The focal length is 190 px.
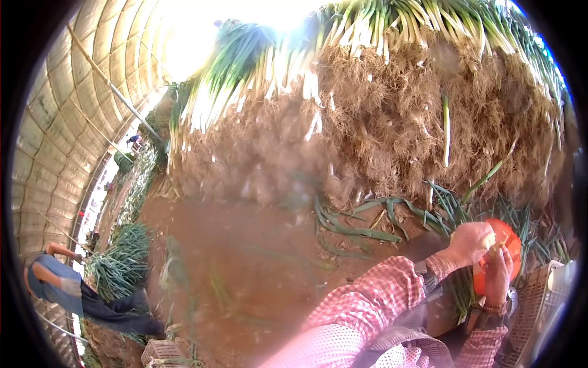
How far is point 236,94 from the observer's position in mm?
845

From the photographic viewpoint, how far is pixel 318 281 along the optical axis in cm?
77.5

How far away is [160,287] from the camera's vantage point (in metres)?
1.229

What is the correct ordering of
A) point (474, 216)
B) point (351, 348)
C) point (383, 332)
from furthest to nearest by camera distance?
point (474, 216)
point (383, 332)
point (351, 348)

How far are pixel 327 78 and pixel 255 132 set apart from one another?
412 mm

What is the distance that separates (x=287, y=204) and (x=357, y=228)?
406 millimetres

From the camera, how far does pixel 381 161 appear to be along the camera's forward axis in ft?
2.421

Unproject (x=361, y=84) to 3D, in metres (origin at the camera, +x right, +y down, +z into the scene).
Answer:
(0.215, -0.392, 0.559)

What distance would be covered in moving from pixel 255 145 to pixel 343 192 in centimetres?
48.0

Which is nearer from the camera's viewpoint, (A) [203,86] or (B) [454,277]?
(B) [454,277]

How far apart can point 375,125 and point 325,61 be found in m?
0.317

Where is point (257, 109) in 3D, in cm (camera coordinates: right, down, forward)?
(-18.8, -37.7, 75.0)

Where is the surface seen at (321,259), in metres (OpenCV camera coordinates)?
(0.098, 0.296, 0.835)

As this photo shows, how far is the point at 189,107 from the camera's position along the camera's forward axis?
3.197 feet

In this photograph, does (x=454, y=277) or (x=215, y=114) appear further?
(x=215, y=114)

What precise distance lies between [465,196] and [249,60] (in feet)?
4.306

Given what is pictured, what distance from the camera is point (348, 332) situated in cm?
18.9

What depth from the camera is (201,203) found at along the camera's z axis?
1549mm

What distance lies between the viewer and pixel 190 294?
1.054 meters

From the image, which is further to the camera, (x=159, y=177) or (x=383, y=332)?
(x=159, y=177)

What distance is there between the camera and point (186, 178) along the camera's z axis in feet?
4.418

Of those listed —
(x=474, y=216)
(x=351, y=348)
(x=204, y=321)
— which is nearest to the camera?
(x=351, y=348)

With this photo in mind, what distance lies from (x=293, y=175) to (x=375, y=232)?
1.605 feet
